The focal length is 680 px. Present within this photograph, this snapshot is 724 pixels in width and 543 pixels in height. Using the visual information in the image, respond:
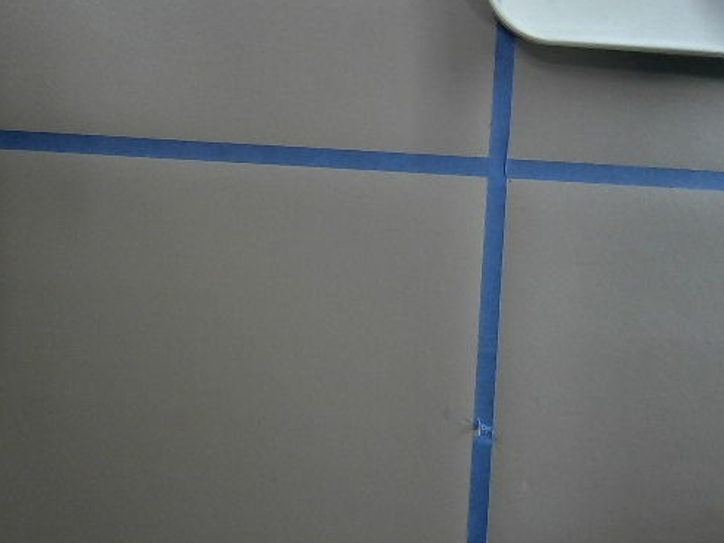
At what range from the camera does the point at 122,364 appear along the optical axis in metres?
0.346

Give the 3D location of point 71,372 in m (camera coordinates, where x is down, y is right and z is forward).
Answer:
(0.052, -0.149, 0.346)

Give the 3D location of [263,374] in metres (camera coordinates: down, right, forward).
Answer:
(0.053, -0.050, 0.349)

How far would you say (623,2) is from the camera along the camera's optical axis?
13.58 inches

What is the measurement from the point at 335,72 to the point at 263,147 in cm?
5.3

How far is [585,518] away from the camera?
0.358 metres

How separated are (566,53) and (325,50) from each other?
0.402ft

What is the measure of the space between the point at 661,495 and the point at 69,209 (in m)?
0.335

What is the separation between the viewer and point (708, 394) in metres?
0.358

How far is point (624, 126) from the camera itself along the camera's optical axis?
35.2 cm

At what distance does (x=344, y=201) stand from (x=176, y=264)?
92mm

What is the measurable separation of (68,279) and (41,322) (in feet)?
0.085

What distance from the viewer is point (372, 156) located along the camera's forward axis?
0.348 metres

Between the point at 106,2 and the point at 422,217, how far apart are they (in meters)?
0.197

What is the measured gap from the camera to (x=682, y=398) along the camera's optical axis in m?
0.358

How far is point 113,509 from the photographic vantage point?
1.144 ft

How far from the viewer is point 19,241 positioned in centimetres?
34.2

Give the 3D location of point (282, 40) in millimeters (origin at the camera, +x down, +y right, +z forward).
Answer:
(-118, -41, 344)
